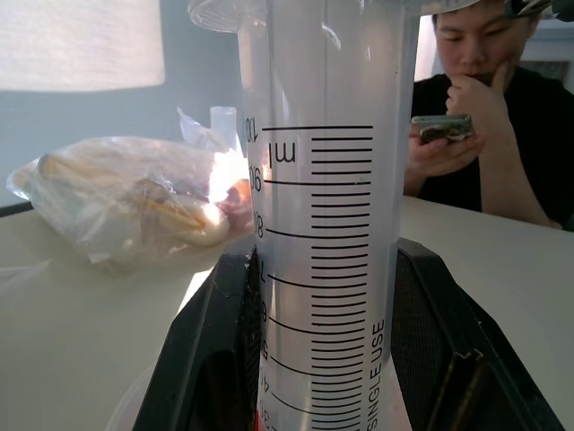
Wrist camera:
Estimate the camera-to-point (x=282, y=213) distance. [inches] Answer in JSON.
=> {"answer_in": 3}
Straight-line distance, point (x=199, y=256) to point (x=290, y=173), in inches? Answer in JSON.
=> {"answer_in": 14}
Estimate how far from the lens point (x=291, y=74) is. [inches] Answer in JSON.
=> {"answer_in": 3}
